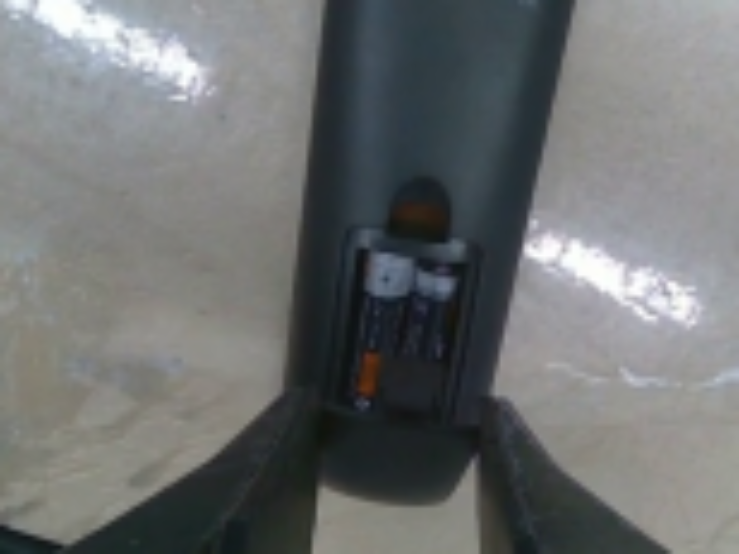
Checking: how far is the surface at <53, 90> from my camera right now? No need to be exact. about 18 cm
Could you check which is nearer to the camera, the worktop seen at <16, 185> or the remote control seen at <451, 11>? the remote control
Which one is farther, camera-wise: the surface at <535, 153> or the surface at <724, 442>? the surface at <724, 442>
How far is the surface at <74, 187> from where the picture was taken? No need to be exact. about 19 cm
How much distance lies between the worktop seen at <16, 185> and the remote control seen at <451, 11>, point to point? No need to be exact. about 10 cm
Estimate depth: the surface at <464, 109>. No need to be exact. about 16 cm
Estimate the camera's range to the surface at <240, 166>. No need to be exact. about 18 cm
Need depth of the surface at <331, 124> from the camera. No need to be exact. about 16 cm
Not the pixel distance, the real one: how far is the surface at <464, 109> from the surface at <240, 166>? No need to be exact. about 5 cm
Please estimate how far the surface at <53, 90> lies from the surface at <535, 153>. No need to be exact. about 10 cm
